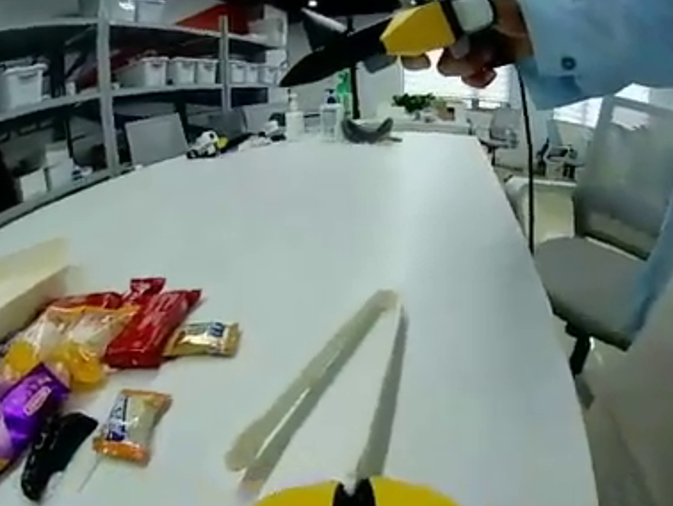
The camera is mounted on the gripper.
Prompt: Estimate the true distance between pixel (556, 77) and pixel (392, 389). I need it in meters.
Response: 0.281 m

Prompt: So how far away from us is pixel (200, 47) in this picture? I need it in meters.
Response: 3.553 m

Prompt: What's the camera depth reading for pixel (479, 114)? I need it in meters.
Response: 5.314 m

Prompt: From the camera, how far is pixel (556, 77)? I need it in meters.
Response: 0.253 m

